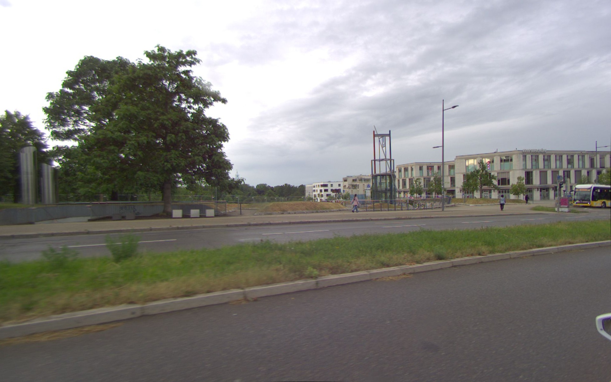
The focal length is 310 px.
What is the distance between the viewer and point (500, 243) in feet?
26.7

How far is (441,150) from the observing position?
30.0 meters

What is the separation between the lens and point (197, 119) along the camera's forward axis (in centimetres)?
2022

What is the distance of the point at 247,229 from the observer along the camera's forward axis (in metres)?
12.2

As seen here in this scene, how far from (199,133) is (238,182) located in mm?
4726

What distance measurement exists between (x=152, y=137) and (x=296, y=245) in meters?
16.9

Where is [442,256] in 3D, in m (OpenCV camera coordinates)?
(2.86, 1.28, 6.65)

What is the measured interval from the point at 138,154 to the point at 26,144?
20760mm

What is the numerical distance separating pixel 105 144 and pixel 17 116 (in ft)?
70.4

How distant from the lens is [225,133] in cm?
2122

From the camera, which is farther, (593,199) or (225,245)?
(593,199)

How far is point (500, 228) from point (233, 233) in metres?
9.31

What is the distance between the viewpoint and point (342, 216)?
695 inches

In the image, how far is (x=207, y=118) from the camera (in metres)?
20.4

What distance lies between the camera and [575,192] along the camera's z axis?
48.5 metres

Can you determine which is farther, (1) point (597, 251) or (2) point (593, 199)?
(2) point (593, 199)

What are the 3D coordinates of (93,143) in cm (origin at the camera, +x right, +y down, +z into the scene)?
(-1215, -274, 1777)

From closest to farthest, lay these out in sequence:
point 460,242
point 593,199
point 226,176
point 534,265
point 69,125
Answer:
1. point 534,265
2. point 460,242
3. point 226,176
4. point 69,125
5. point 593,199

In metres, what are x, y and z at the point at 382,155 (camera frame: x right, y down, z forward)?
(11.77, -5.76, 49.24)

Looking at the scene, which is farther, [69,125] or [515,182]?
[515,182]

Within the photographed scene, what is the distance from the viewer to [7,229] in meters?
10.8

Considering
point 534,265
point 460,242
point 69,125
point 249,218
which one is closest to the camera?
point 534,265

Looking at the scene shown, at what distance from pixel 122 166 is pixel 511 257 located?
70.9 feet
